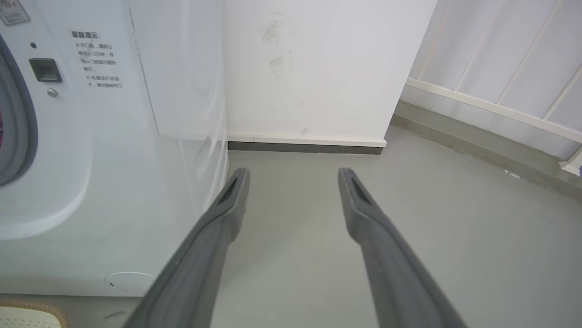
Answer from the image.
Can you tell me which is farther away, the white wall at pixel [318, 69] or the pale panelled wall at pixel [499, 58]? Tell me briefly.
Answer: Farther: the pale panelled wall
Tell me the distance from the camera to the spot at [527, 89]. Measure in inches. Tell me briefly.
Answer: It's roughly 44.9 inches from the lens.
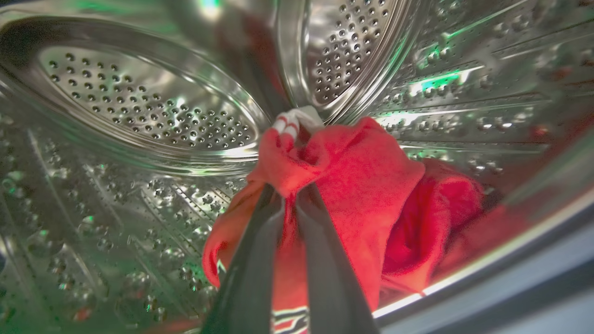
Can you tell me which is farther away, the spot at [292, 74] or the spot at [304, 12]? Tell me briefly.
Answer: Farther: the spot at [292, 74]
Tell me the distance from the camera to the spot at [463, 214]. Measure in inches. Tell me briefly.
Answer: It's roughly 7.3 inches from the lens.
